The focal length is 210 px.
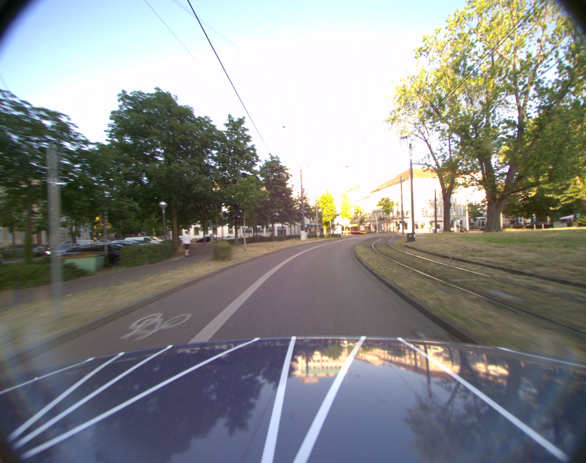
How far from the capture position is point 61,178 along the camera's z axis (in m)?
9.67

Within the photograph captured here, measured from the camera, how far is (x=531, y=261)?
23.0 feet

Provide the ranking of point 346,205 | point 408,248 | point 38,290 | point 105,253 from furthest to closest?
point 346,205 > point 408,248 > point 105,253 > point 38,290

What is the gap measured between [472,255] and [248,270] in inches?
400

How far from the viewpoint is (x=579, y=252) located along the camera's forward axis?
805cm

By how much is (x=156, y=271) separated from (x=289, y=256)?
281 inches

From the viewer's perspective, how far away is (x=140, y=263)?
10.5m

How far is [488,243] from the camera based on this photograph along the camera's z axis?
39.8ft

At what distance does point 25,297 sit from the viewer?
630 cm

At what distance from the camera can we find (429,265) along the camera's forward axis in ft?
28.0

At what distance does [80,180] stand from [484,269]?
15595 millimetres

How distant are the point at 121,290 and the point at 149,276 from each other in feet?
6.38

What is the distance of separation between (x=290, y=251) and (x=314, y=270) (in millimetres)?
8943

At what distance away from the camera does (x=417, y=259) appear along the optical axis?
34.3 ft

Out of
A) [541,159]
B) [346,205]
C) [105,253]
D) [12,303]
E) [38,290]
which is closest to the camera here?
[12,303]

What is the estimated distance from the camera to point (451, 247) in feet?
40.2

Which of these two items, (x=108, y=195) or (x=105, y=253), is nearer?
(x=108, y=195)

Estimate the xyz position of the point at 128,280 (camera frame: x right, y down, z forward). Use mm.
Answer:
(-6272, 1776, 7792)

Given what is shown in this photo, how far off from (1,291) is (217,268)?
21.6ft

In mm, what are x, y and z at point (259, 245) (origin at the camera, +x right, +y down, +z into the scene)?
(-3611, 1229, 21471)

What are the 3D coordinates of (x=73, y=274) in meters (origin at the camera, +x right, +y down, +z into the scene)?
(-8.88, 1.64, 8.29)

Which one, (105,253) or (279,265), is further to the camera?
(105,253)
